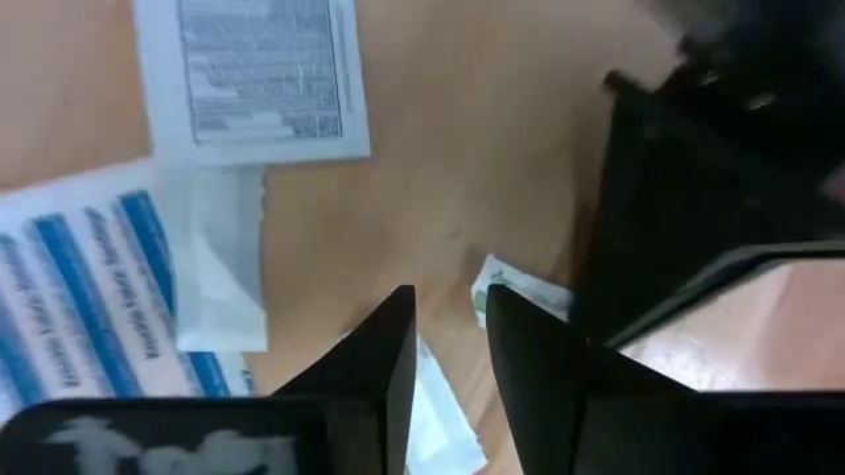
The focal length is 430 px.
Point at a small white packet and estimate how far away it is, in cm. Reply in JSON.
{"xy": [209, 198], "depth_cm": 10.4}
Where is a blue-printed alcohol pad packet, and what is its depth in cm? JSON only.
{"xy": [86, 269], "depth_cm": 9.9}
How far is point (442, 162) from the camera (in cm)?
12.1
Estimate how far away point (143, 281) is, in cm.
10.2
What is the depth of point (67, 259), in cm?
9.8
